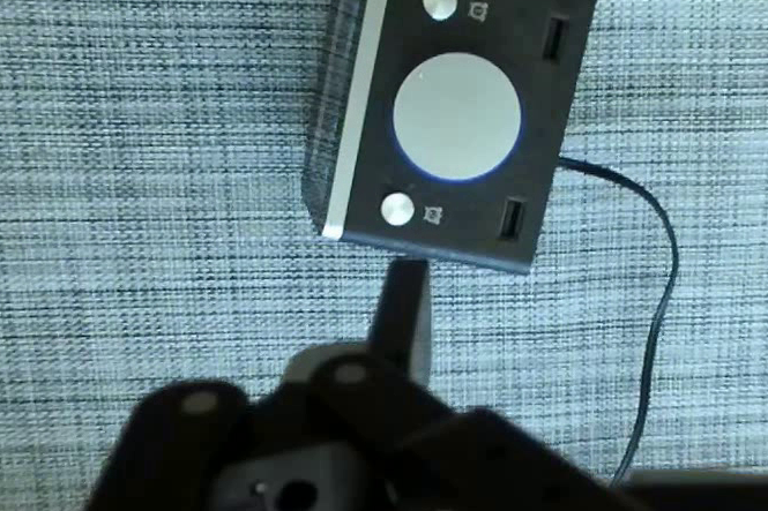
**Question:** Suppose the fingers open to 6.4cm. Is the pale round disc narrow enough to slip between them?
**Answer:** Yes

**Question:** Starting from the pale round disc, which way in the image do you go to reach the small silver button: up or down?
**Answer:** Up

